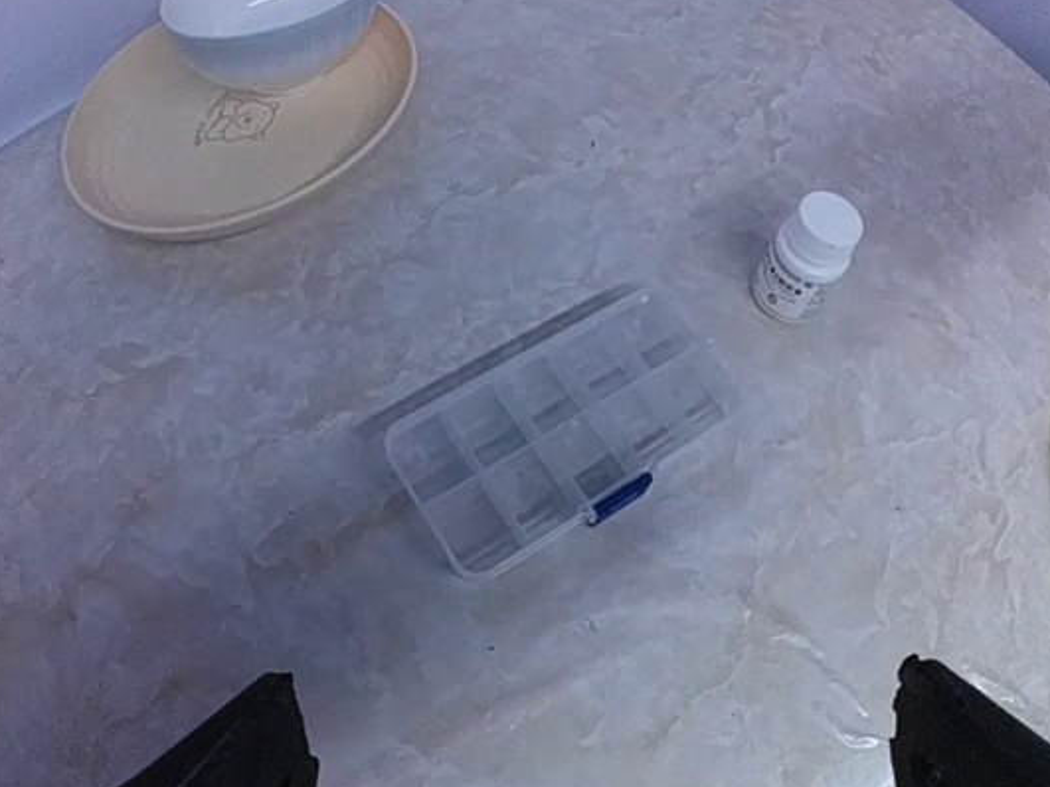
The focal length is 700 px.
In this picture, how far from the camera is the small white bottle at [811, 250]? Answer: 26.9 centimetres.
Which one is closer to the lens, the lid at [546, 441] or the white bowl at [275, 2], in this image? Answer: The lid.
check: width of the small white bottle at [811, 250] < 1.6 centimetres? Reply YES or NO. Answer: NO.
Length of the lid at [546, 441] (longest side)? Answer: 13.8 centimetres.
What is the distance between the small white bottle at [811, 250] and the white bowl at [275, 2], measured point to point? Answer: 31.7 centimetres.
